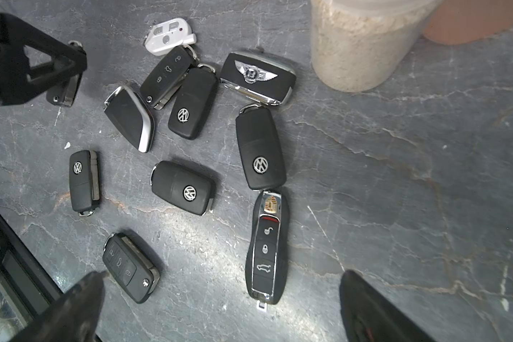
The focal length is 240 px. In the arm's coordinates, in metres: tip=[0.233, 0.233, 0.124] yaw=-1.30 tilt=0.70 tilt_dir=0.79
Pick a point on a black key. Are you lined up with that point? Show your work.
Black key: at (256, 131)
Where the gripper would land, going straight down: (273, 227)
Error right in the image ≈ -0.012 m
Error up in the image ≈ 0.071 m
Image right, in the arm's axes = (cos(yaw), sin(yaw)) = (cos(-1.30), sin(-1.30)) = (0.267, -0.964)
Image up, in the arm's axes = (-sin(yaw), cos(yaw)) = (0.964, 0.267)
Move = error right × image right + error up × image up = -0.012 × (0.267, -0.964) + 0.071 × (0.964, 0.267) = (0.065, 0.031) m
Target = tip + move = (0.233, 0.233) + (0.065, 0.031) = (0.298, 0.264) m
Distance to move = √(0.065² + 0.031²) = 0.072 m
Lined up (within 0.02 m)? 0.072 ≥ 0.02, so no
